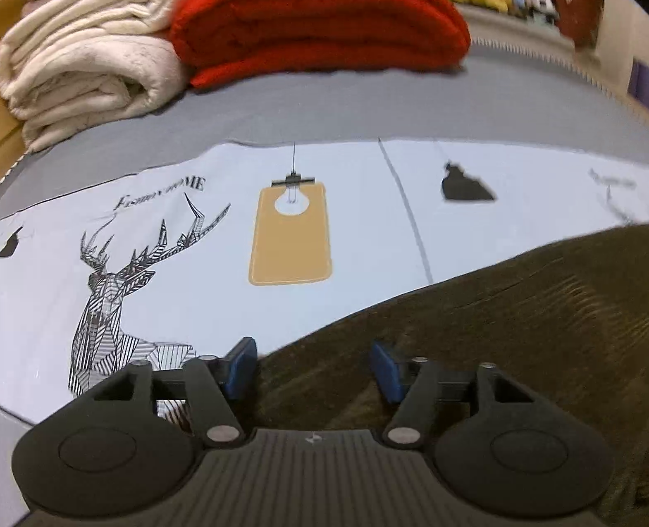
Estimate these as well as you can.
The pants @ x=511, y=325 has a depth from the camera of 0.155 meters.
Looking through the camera, the spot at x=278, y=259 is about 0.228 meters away.
The z-distance from the camera to the spot at x=307, y=227 is 0.247 meters.
Measured from the camera, the spot at x=488, y=66 sits behind the spot at x=150, y=179 by 0.293 meters.
Between the spot at x=524, y=288 and the pants @ x=511, y=325, the distance is 0.032 meters.
